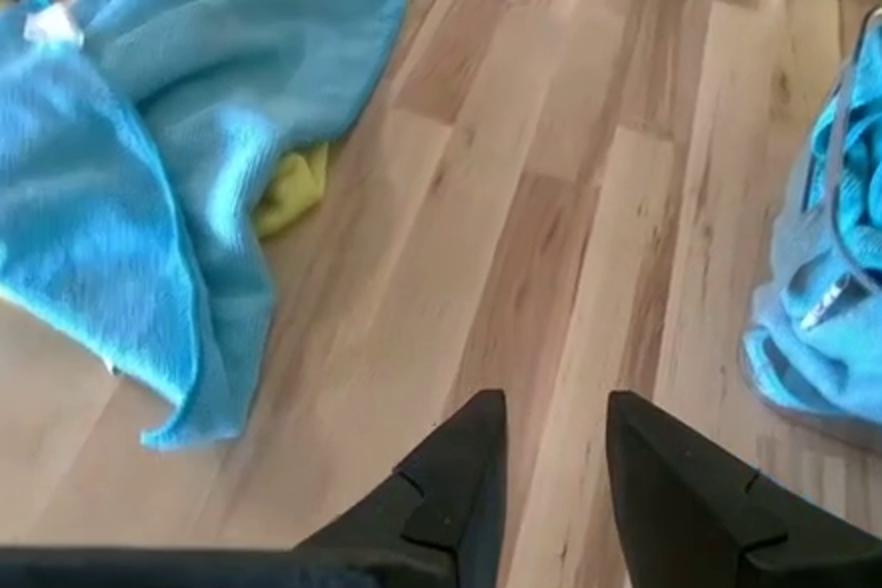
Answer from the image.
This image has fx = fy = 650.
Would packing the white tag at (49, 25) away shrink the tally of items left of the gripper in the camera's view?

Yes

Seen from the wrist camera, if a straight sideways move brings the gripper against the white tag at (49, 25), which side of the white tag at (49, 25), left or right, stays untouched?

Left

